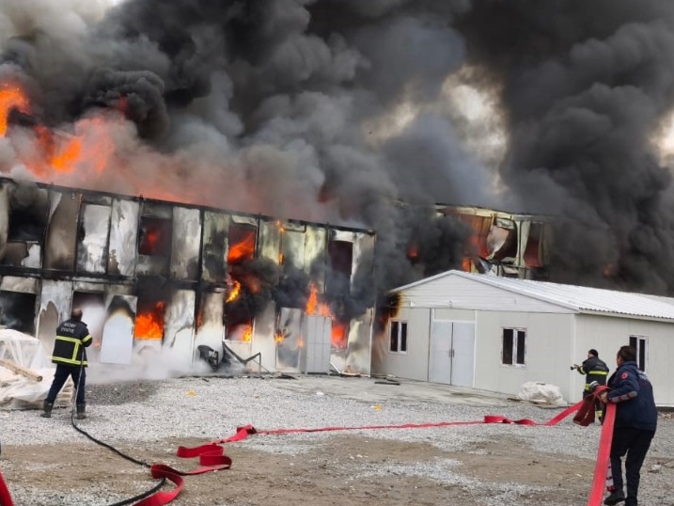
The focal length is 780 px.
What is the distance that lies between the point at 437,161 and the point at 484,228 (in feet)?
24.4

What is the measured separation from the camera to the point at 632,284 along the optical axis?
137 ft

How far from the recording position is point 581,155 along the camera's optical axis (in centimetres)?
3998

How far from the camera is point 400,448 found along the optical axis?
10048 millimetres

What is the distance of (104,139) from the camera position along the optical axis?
24.7 meters

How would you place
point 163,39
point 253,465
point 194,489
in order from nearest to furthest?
point 194,489 → point 253,465 → point 163,39

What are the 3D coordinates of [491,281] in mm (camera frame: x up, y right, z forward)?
(-751, 4067, 21372)

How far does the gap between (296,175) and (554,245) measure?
1509cm

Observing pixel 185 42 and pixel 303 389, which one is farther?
pixel 185 42

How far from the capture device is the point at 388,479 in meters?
7.91

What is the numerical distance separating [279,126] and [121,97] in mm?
7589

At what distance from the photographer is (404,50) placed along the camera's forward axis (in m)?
39.2

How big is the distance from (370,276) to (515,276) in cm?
1269

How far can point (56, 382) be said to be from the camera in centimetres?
1057

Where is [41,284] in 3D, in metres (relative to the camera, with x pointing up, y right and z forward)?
(-0.82, -7.61, 19.38)

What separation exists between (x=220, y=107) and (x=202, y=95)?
0.90 m

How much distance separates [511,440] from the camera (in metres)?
11.7

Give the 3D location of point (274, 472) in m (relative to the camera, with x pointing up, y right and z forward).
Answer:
(-2.20, -0.63, 7.84)

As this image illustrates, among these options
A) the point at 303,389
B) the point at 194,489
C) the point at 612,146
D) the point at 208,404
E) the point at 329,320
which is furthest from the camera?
the point at 612,146

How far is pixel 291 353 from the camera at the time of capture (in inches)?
922

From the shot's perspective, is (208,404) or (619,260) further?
(619,260)

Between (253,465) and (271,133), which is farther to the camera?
(271,133)

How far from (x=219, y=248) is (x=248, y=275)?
1.21 m
